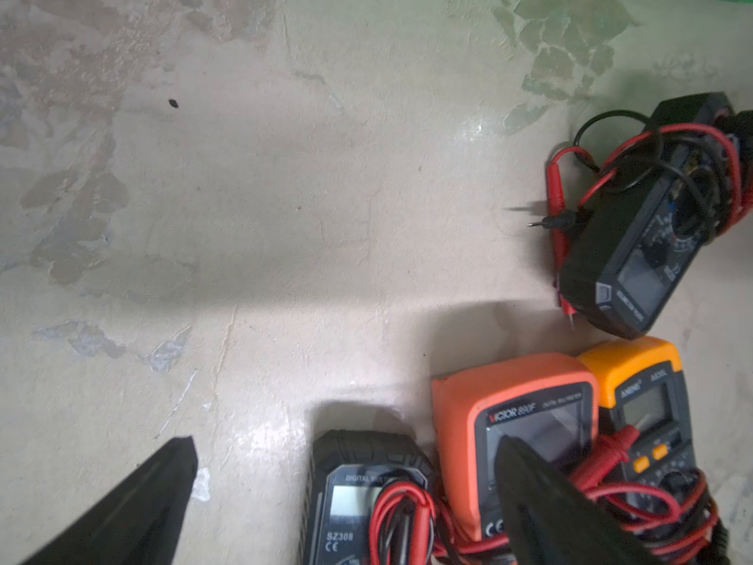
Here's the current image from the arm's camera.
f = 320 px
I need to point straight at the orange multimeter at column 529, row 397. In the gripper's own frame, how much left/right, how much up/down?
85 mm to the right; 28 mm down
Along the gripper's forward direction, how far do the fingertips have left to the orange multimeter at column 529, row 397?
roughly 47 mm
